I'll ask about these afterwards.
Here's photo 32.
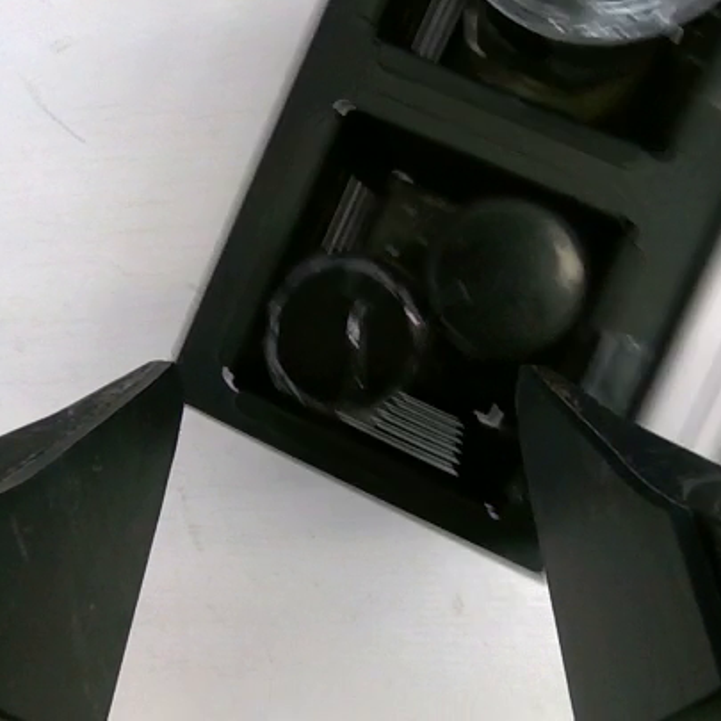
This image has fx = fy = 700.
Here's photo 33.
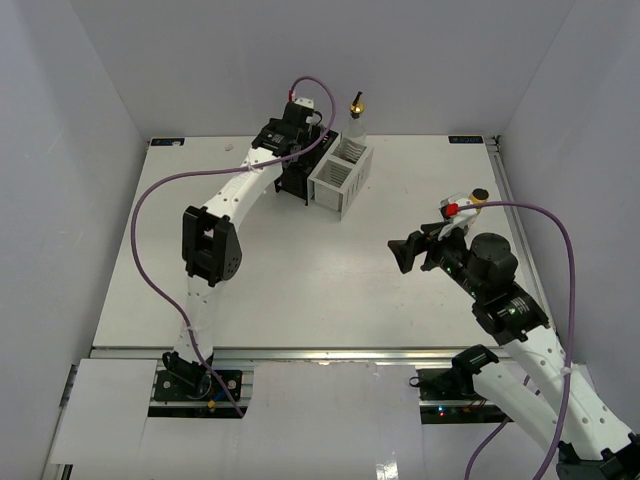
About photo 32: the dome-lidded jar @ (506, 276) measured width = 0.04 m
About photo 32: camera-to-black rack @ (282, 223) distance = 0.18 m
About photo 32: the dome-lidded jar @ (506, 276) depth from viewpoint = 0.16 m
